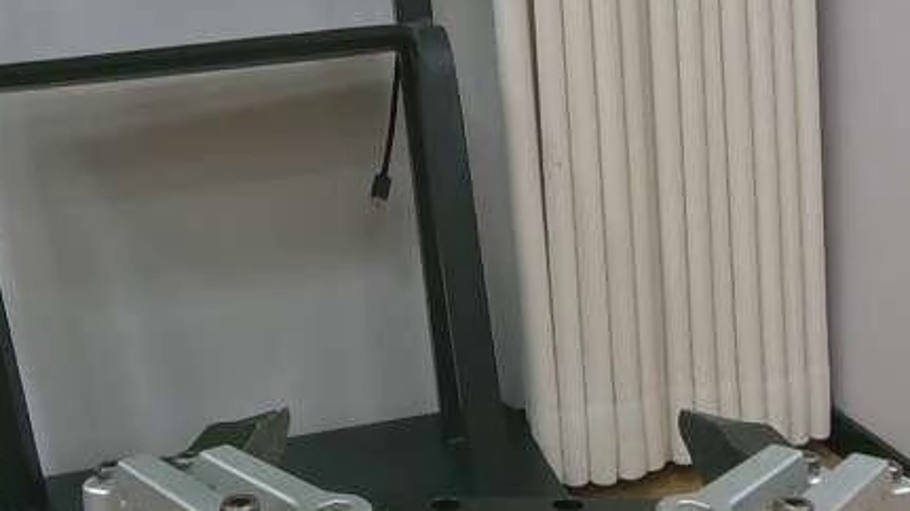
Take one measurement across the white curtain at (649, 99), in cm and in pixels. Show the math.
Real size ≈ 37.0 cm
Opposite edges: (503, 106), (817, 91)
Size in pixels = √((817 − 503)² + (106 − 91)²) = 314 px
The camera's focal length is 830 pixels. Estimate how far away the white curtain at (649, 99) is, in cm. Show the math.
Distance = focal length × real size ÷ size in pixels = 830 × 37.0 ÷ 314 = 97.8 cm
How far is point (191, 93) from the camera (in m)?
1.017
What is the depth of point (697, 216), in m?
0.973
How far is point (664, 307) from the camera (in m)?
1.000
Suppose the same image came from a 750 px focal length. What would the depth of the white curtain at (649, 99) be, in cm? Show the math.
Distance = focal length × real size ÷ size in pixels = 750 × 37.0 ÷ 314 = 88.4 cm
